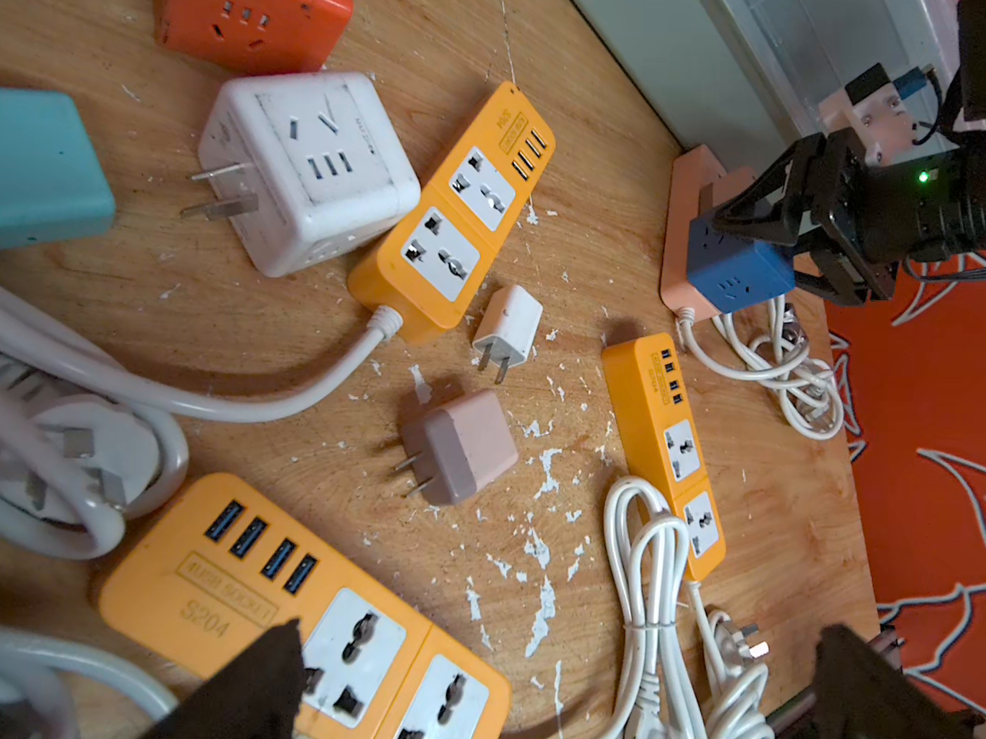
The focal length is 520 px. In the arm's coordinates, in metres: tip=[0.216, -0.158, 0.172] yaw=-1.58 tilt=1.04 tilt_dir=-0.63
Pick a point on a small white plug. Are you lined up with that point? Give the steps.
Small white plug: pixel (510, 321)
Where the gripper would land if lowered vertically: (301, 594)
Gap right in the image ≈ 0.093 m
Gap up in the image ≈ 0.122 m
Image right, in the arm's axes = (cos(yaw), sin(yaw)) = (cos(-1.58), sin(-1.58)) = (-0.009, -1.000)
Image up, in the arm's axes = (-sin(yaw), cos(yaw)) = (1.000, -0.009)
Move = gap right * image right + gap up * image up = 0.093 * (-0.009, -1.000) + 0.122 * (1.000, -0.009) = (0.121, -0.094) m
Target = tip + move = (0.216, -0.158) + (0.121, -0.094) = (0.337, -0.252) m
Distance to move = sqrt(0.121^2 + (-0.094)^2) = 0.153 m
Lined up (within 0.02 m)? 0.153 >= 0.02, so no
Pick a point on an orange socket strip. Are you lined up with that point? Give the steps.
Orange socket strip: pixel (228, 570)
Where the gripper would land if lowered vertically: (301, 594)
Gap right in the image ≈ -0.024 m
Gap up in the image ≈ 0.008 m
Image right, in the arm's axes = (cos(yaw), sin(yaw)) = (cos(-1.58), sin(-1.58)) = (-0.009, -1.000)
Image up, in the arm's axes = (-sin(yaw), cos(yaw)) = (1.000, -0.009)
Move = gap right * image right + gap up * image up = -0.024 * (-0.009, -1.000) + 0.008 * (1.000, -0.009) = (0.008, 0.024) m
Target = tip + move = (0.216, -0.158) + (0.008, 0.024) = (0.224, -0.134) m
Distance to move = sqrt(0.008^2 + 0.024^2) = 0.025 m
Lined up (within 0.02 m)? 0.025 >= 0.02, so no
